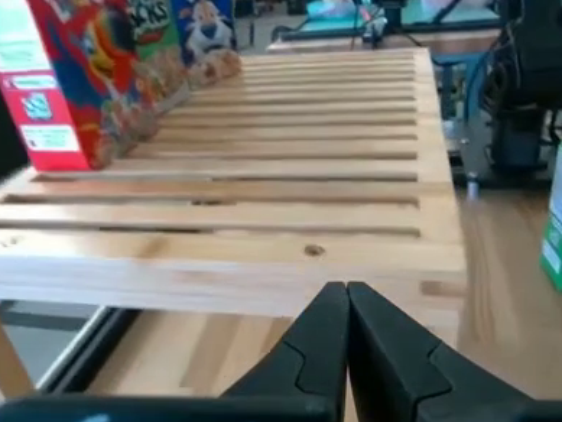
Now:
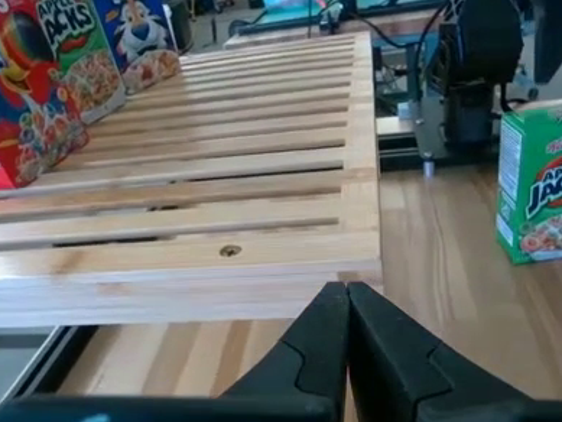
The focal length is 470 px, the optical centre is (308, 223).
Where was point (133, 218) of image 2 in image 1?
[210, 211]
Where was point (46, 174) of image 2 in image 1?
[120, 160]
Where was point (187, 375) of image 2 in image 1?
[226, 367]
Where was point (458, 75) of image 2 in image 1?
[513, 99]
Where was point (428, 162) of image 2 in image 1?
[472, 182]
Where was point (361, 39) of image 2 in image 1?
[421, 56]
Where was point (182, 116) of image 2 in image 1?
[248, 115]
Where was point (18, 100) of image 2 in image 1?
[102, 87]
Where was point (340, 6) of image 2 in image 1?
[384, 20]
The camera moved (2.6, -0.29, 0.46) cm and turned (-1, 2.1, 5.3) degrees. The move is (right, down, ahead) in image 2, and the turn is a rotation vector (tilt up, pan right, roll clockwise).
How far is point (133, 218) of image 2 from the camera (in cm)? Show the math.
In image 1: (210, 211)
Lens distortion: small
Corrected for the turn = (210, 211) rotated by (1, -2.1, -5.3) degrees = (191, 213)
Disparity in x = 191 - 133 = 58 px
Pixels from centre = 191 - 308 = -117 px
Depth = (focal length × move right - pixels from centre × move ahead) / disparity = (470 × 2.6 - (-117) × 0.46) / 58 = (1222 - (-53.82)) / 58 = 1275.82 / 58 = 22.0 cm
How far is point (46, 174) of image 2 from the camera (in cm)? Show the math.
In image 1: (120, 160)
Lens distortion: small
Corrected for the turn = (120, 160) rotated by (1, -2.1, -5.3) degrees = (94, 169)
Disparity in x = 94 - 46 = 48 px
Pixels from centre = 94 - 308 = -214 px
Depth = (focal length × move right - pixels from centre × move ahead) / disparity = (470 × 2.6 - (-214) × 0.46) / 48 = (1222 - (-98.44)) / 48 = 1320.44 / 48 = 27.5 cm
